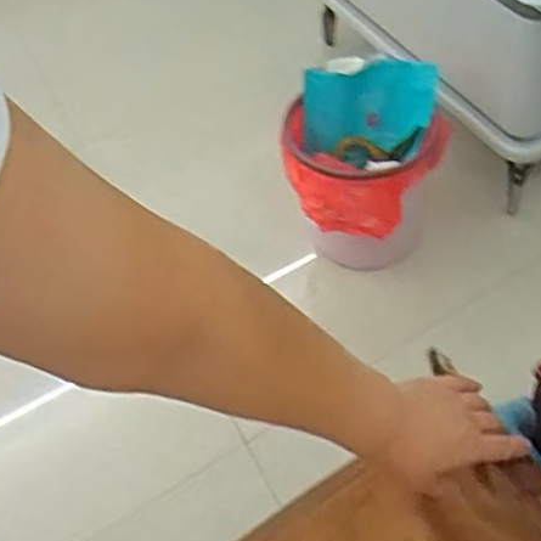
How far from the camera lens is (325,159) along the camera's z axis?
1209 mm

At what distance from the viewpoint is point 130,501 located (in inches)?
48.19

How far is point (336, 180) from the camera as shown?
121.6cm

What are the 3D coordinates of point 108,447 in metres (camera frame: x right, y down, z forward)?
(-0.248, 0.270, 1.256)

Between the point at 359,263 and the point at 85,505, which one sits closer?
the point at 85,505

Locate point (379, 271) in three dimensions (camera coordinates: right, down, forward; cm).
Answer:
(22.7, -0.1, 149.7)

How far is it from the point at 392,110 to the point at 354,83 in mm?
86

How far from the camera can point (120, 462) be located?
1.248 metres

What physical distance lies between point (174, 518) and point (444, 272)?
2.228 feet

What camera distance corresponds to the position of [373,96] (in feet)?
4.250

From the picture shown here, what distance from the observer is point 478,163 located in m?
1.521

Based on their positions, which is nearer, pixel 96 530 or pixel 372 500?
pixel 372 500

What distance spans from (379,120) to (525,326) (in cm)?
49.4

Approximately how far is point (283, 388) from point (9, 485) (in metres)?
0.937

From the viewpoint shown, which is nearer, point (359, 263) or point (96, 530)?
point (96, 530)

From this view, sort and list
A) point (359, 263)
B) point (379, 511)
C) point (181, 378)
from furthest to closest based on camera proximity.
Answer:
point (359, 263)
point (379, 511)
point (181, 378)

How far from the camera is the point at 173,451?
48.82 inches

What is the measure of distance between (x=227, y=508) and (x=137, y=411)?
0.212 meters

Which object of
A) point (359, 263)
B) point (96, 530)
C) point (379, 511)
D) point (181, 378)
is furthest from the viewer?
point (359, 263)

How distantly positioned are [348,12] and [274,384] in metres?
1.569

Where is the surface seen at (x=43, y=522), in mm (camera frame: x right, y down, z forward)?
(-331, 364, 1220)

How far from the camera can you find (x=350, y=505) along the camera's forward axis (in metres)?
0.688

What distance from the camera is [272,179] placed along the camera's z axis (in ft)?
5.773
